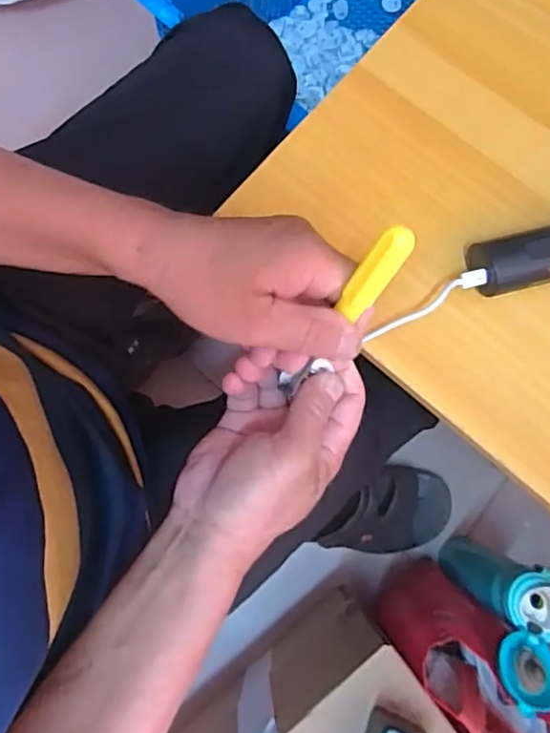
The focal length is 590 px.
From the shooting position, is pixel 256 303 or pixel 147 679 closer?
pixel 256 303

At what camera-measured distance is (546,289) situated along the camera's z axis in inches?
15.93

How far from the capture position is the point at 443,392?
15.68 inches

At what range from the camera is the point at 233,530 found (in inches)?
13.06

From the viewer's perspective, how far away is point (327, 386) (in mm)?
364

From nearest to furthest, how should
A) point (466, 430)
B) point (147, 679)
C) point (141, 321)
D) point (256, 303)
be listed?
point (256, 303)
point (147, 679)
point (466, 430)
point (141, 321)

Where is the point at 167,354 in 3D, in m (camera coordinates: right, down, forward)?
(-0.157, -0.022, 0.848)

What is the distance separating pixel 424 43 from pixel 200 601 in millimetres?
404

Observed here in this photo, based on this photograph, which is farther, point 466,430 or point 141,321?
point 141,321

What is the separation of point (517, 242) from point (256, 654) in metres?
0.650

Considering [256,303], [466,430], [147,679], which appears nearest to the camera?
[256,303]

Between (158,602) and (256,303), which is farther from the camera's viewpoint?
(158,602)

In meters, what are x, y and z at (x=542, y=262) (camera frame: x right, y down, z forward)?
(0.163, -0.067, 0.378)

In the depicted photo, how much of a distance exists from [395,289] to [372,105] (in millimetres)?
139

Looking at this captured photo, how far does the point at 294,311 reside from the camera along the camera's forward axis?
301 millimetres

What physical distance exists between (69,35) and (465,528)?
99.6 cm

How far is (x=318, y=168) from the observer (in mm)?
400

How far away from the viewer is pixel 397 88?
1.374 ft

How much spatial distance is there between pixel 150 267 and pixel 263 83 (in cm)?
22.7

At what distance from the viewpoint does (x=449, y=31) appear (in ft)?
1.393

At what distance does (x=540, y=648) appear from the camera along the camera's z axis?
0.674m

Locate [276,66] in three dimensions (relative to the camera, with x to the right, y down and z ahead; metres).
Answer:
(0.002, -0.237, 0.431)

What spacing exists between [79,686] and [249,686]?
47.8 centimetres
